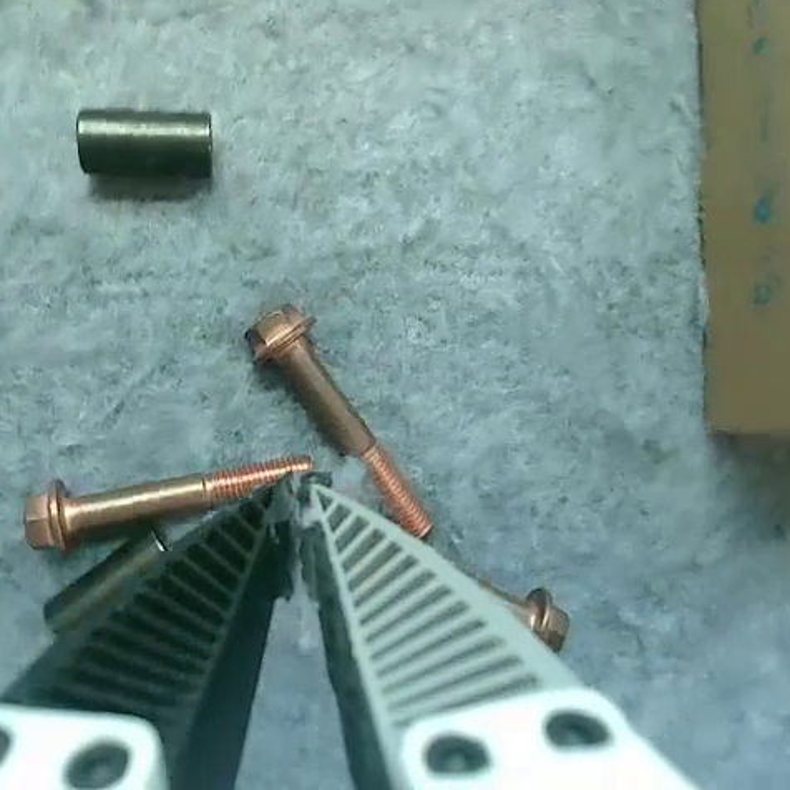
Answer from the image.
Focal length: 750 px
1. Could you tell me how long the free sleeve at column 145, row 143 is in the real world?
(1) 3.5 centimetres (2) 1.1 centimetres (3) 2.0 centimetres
(1)
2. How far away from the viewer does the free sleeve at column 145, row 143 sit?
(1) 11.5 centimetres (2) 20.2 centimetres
(2)
